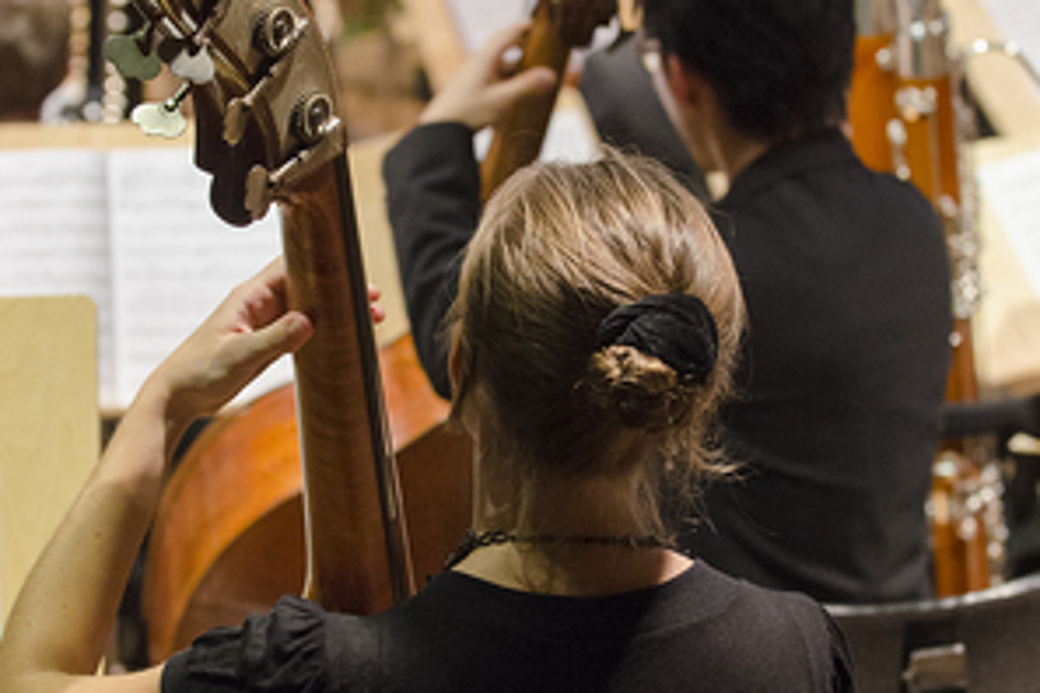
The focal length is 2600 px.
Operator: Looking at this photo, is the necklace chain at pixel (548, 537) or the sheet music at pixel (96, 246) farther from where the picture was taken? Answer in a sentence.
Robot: Between the necklace chain at pixel (548, 537) and the sheet music at pixel (96, 246), the one lying at greater depth is the sheet music.
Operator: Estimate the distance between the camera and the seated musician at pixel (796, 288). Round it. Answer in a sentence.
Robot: Seen from the camera, the seated musician at pixel (796, 288) lies at a depth of 7 feet.
